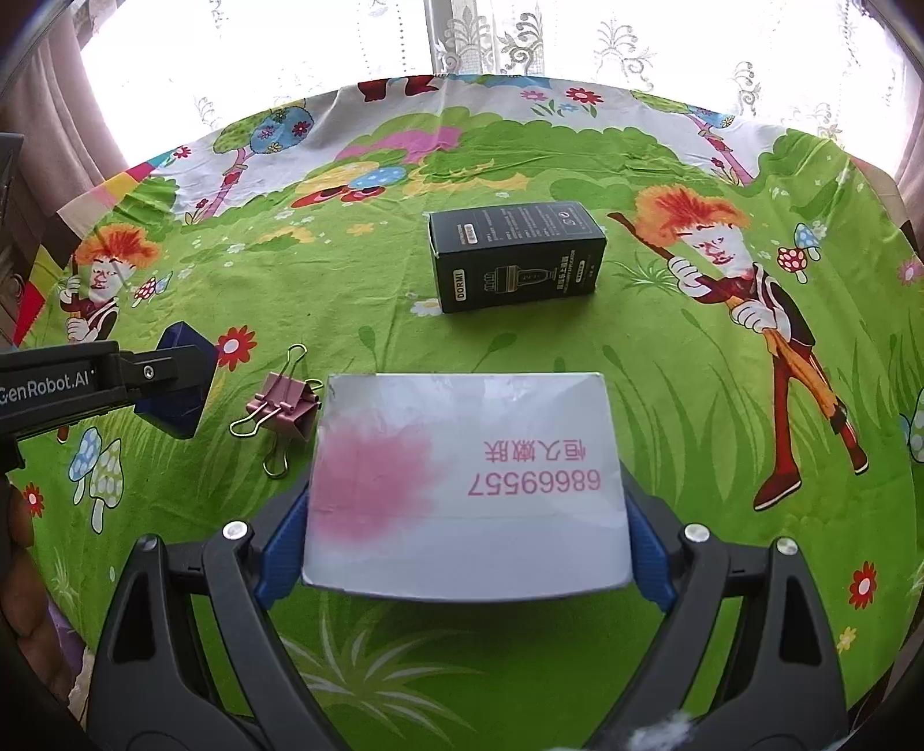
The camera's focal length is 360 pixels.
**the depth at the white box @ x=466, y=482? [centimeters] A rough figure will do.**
It's roughly 9 cm from the lens.

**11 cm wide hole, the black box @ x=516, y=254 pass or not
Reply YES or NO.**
YES

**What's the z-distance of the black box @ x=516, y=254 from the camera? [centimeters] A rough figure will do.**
Looks like 16 cm.

